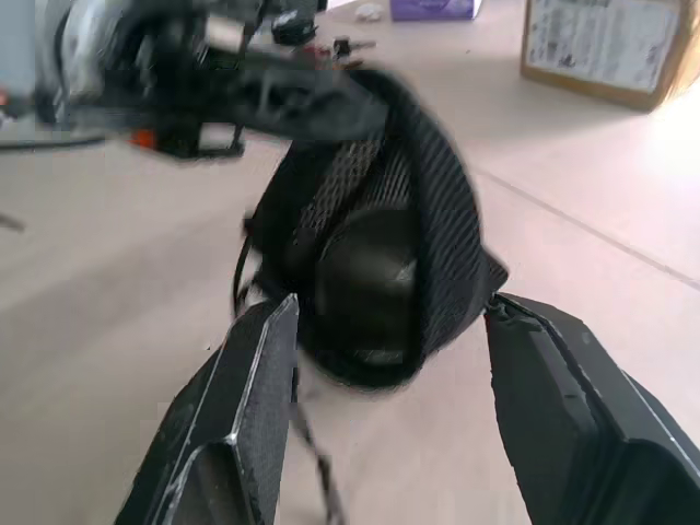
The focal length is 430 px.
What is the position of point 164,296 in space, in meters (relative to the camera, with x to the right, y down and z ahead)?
(-0.120, 0.023, 0.285)

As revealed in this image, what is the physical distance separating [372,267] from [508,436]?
0.074 meters

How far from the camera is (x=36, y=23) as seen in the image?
13.3 cm

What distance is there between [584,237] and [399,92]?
19.6cm

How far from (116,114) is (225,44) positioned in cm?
4.8

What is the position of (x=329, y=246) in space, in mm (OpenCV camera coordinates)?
(-6, -5, 156)

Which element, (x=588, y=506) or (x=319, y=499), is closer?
(x=588, y=506)

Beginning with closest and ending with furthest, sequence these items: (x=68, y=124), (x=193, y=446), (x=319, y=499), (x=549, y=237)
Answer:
(x=193, y=446)
(x=68, y=124)
(x=319, y=499)
(x=549, y=237)

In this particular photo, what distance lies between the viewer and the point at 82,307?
287mm

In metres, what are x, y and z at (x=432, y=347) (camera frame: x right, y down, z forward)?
(0.029, 0.028, 0.142)

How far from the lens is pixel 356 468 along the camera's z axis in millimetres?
191

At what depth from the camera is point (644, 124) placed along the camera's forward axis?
344 millimetres

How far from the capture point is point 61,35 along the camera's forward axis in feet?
0.455

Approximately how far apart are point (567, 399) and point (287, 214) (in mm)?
113

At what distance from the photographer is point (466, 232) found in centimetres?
14.0

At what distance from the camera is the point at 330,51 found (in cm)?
54.5

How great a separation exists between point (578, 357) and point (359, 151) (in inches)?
3.89

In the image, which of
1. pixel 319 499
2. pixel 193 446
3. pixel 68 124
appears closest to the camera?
pixel 193 446

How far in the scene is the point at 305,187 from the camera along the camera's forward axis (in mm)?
152

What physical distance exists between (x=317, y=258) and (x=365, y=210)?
25 mm

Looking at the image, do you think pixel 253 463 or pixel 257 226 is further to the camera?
pixel 257 226

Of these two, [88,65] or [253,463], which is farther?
[88,65]

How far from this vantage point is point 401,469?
0.189 meters
